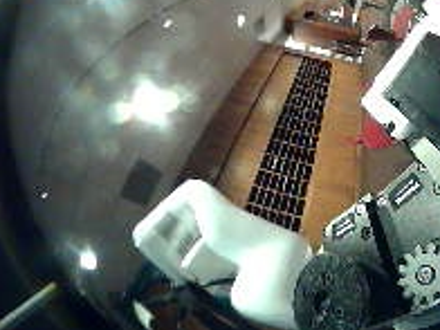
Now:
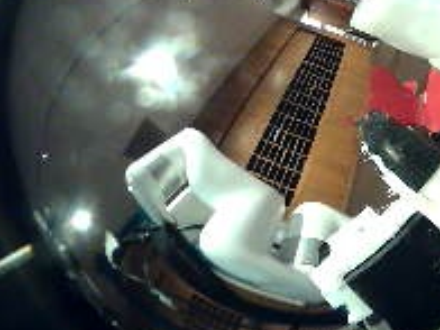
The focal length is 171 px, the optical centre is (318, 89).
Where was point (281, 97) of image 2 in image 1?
[275, 124]
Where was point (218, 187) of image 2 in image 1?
[238, 241]
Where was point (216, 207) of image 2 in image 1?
[238, 262]
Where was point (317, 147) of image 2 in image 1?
[318, 170]
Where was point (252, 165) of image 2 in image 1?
[254, 196]
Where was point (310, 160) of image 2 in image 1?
[313, 185]
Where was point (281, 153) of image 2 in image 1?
[282, 181]
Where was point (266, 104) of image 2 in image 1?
[260, 132]
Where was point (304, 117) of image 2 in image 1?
[300, 141]
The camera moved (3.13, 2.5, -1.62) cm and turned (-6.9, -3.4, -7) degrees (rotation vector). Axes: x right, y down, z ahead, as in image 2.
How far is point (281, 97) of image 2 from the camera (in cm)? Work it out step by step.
Match in image 1: (275, 124)
Lens distortion: small
With the camera's turn undone = (275, 124) rotated by (6.9, 3.4, 7) degrees = (284, 98)
Disparity in x = 284 − 281 = 3 px, too small to triangulate
Estimated depth ≈ 332.6 cm
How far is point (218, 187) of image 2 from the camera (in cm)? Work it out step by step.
Match in image 1: (238, 241)
Lens distortion: too large to triangulate
Estimated depth ≈ 21.4 cm
